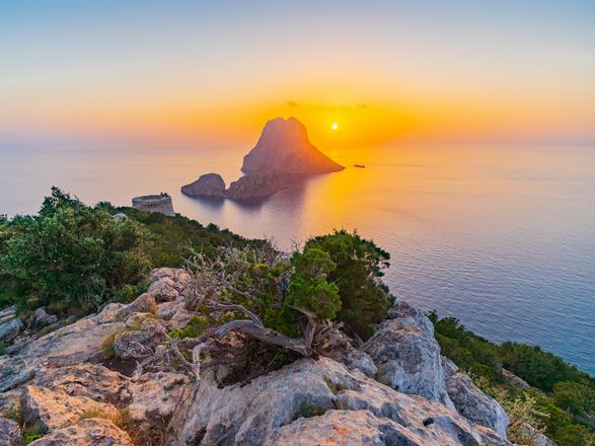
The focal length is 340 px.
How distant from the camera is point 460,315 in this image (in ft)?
171

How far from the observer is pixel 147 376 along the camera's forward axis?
1297cm

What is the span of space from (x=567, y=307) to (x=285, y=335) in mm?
60924

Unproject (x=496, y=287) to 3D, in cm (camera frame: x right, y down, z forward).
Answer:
(3366, 1101, 5949)

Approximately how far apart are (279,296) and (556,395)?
111 feet

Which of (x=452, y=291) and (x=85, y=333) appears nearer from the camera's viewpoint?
(x=85, y=333)

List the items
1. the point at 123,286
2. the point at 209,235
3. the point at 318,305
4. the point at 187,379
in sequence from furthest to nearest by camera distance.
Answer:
1. the point at 209,235
2. the point at 123,286
3. the point at 187,379
4. the point at 318,305

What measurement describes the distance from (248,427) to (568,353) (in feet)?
173

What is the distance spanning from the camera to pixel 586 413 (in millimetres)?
30609

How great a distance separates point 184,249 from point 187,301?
2296cm

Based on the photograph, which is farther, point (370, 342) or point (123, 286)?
point (123, 286)

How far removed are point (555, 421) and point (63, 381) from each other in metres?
27.0

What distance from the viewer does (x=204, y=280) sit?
12346 mm

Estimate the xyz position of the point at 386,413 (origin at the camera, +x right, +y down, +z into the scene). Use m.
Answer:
(2.27, 4.88, 8.86)

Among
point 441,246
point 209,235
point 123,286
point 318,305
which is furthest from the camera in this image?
point 441,246

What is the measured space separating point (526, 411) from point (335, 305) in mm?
13401

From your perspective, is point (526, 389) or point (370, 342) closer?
point (370, 342)

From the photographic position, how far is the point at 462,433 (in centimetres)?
969

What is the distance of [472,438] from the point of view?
953 centimetres

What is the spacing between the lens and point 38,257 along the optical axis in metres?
21.6

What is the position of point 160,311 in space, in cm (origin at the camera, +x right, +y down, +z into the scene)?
(-721, 469, 1778)

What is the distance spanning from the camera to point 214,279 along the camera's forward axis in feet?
38.5

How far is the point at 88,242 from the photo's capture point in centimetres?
2238
